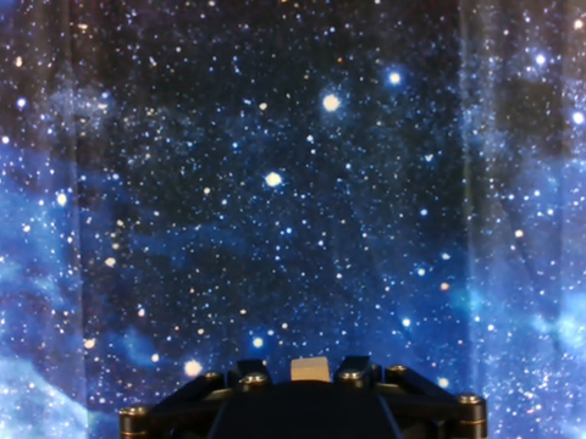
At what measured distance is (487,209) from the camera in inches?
11.80

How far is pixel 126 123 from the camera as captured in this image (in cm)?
30.3

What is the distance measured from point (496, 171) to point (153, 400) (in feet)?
0.737

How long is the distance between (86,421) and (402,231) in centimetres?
20.0

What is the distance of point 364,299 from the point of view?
0.300 metres

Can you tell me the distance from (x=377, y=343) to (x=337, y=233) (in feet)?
0.210

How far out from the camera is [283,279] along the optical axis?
0.988 ft

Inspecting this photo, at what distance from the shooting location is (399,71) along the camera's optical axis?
0.300 metres

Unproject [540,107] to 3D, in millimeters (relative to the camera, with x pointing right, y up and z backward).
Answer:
(135, 61, -300)

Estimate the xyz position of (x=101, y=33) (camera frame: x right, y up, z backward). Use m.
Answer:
(-0.103, 0.100, -0.302)

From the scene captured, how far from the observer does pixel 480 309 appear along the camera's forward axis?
0.981 ft

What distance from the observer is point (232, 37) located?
0.302 meters

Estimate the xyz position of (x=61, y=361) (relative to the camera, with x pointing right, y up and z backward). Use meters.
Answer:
(-0.125, -0.077, -0.301)

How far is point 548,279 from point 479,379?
67mm

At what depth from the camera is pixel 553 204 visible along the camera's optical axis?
30.0cm

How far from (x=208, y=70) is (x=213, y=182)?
0.061 metres

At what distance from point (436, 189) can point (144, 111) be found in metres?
0.164

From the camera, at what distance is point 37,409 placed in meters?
0.301
